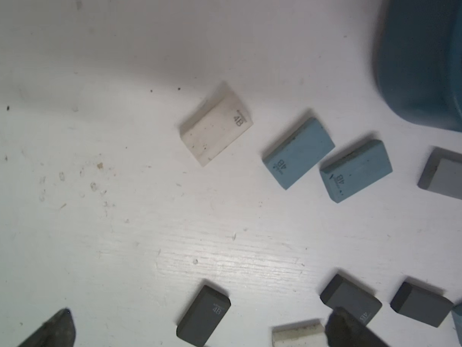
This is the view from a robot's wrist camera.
For the tool tip to get to the white eraser at x=299, y=343, move it 0.081 meters right, 0.125 meters down and 0.070 meters forward.
To line up with the black eraser at x=342, y=294, the gripper must shift right.
Moving straight along its axis, the tool tip reaches the level of the black eraser at x=342, y=294 after 0.081 meters.
The fingertips would draw level with the dark eraser at x=210, y=305 after a forward move of 0.074 meters.
